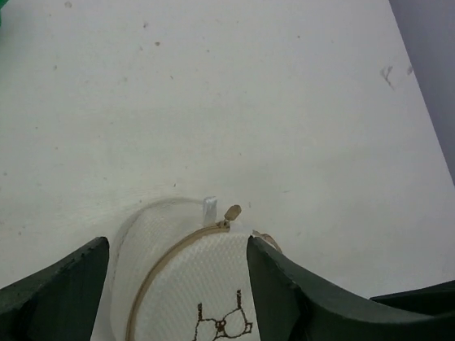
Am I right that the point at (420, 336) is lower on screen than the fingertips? Yes.
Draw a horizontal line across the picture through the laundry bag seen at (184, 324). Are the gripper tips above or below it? The gripper tips appear above the laundry bag seen at (184, 324) in the picture.
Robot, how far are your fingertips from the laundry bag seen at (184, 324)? The gap between the jaw tips and the laundry bag seen at (184, 324) is about 0.116 m.
